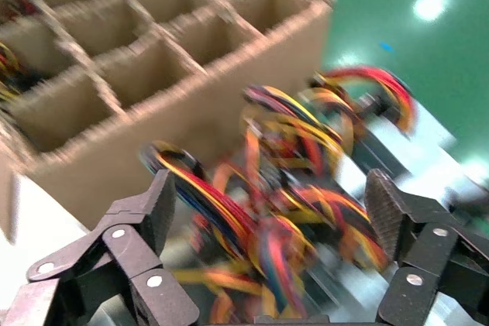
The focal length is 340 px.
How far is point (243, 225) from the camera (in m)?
0.255
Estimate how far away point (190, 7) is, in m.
0.491
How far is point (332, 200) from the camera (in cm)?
25.5
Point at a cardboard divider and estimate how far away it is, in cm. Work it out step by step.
Location: (60, 108)
Opposite edges: (43, 83), (75, 136)
Size in pixels = √((75 − 43)² + (136 − 83)²) = 62 px
Physical size ≈ 7.4 cm
Distance = focal length × physical size / size in pixels = 340 × 7.4 / 62 = 40.6 cm
